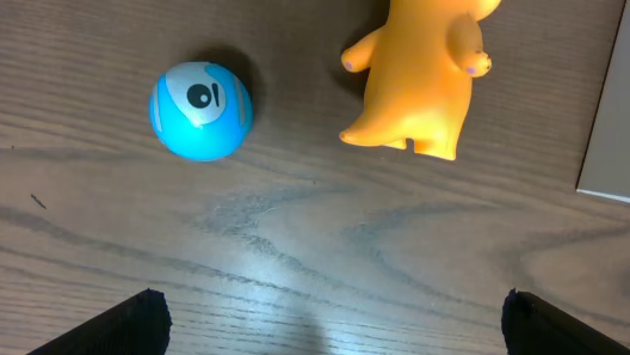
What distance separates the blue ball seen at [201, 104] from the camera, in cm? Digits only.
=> 20.7
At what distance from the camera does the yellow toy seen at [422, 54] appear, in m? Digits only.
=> 0.209
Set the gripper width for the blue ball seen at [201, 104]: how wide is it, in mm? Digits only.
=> 56
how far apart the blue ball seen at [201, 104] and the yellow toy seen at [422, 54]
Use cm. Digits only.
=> 12.2
